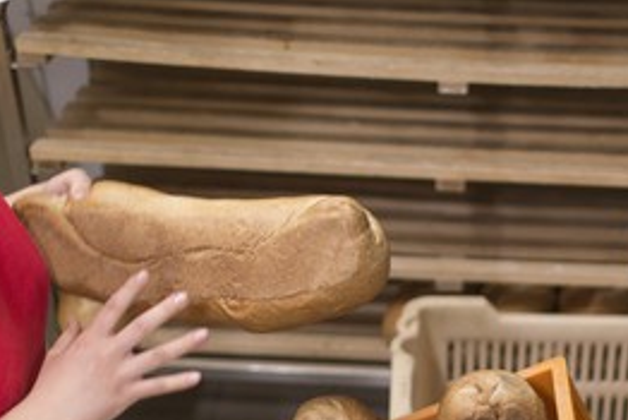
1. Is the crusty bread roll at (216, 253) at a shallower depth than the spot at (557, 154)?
yes
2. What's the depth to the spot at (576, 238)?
approx. 2.58 m
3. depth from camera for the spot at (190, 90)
approx. 2.54 m
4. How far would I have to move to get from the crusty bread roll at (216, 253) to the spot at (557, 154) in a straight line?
approx. 0.66 m
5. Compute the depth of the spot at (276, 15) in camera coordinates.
approx. 2.42 m
